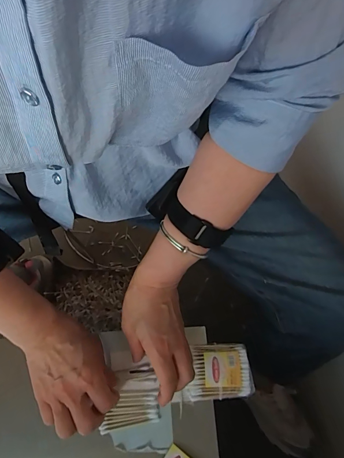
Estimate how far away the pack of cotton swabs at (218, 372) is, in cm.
39.9
